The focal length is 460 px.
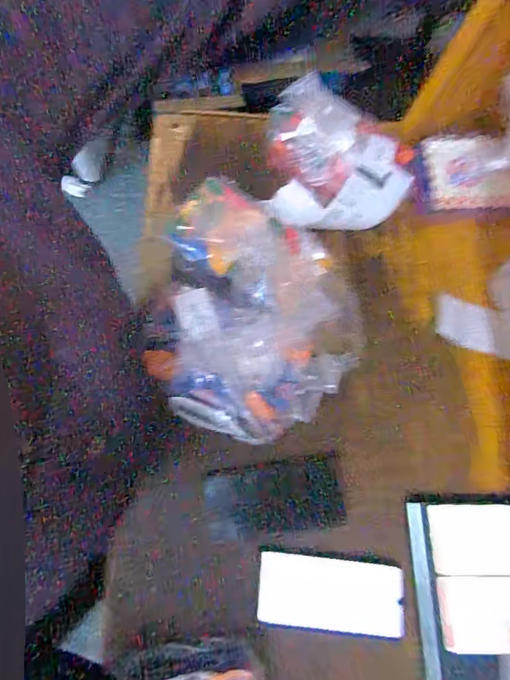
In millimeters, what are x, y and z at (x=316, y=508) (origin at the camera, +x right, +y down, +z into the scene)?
(71, 194, 596)

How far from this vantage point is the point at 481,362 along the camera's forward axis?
633mm

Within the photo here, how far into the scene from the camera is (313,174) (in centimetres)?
60.7

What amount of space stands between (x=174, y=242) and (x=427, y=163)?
36.2cm

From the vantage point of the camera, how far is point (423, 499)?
61.4 centimetres

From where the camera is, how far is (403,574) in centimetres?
59.2

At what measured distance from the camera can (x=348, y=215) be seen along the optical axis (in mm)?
606

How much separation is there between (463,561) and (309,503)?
18.7 centimetres

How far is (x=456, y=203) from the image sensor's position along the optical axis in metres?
0.619

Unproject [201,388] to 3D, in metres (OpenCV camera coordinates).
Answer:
(-0.062, 0.046, 0.517)

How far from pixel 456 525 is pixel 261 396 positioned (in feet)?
0.969

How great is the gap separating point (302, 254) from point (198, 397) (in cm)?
20.9

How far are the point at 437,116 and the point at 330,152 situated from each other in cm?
15.4

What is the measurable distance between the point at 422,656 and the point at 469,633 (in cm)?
6.4

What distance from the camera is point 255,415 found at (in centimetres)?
51.4

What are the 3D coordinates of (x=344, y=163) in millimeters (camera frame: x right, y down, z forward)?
(117, -243, 590)

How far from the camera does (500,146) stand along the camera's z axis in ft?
2.007

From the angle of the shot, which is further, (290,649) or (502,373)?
(502,373)

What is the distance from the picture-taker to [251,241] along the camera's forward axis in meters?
0.546
